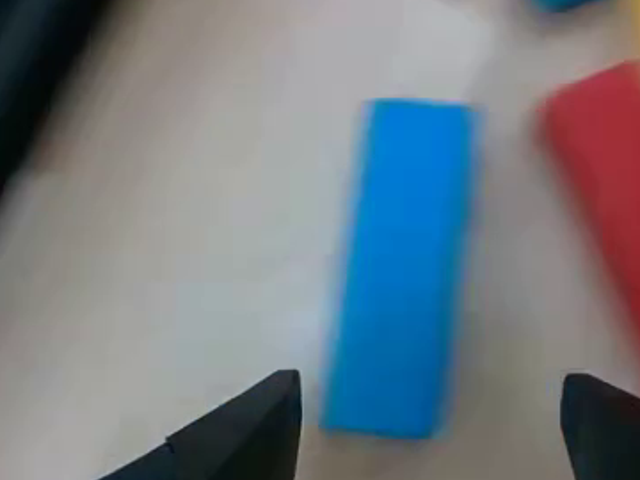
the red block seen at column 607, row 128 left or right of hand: right
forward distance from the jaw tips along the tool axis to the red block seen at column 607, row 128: 1.5 in
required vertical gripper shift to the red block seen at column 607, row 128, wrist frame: 1.8 in up
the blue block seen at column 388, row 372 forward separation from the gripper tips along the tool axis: 0.5 in
